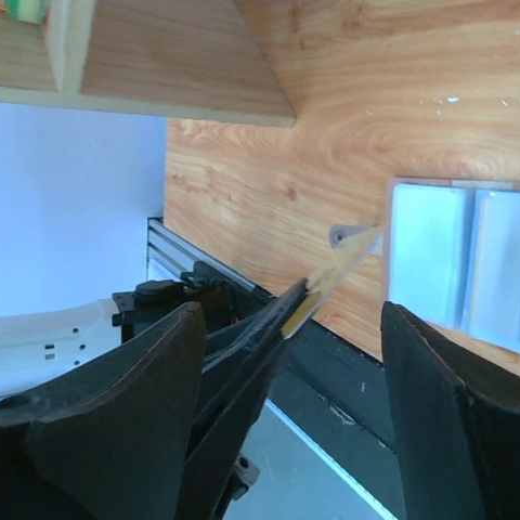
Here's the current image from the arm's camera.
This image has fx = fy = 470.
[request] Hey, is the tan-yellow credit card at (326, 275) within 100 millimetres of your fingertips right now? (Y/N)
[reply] Y
